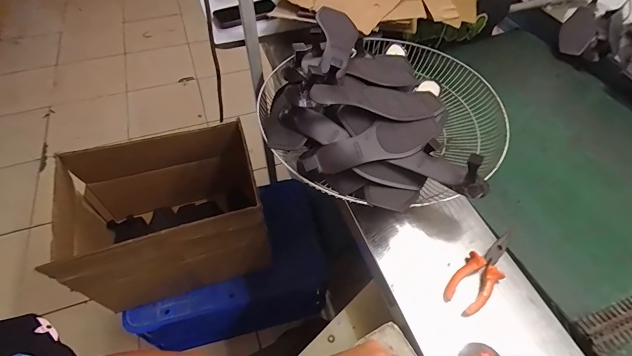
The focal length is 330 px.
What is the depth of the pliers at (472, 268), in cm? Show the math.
Opposite edges: (508, 232), (462, 316)
Actual size across the view ≈ 13.8 cm
Apparent size = √((508 - 462)² + (316 - 232)²) = 96 px
Depth = focal length · actual size / apparent size = 330 · 13.8 / 96 = 47.4 cm
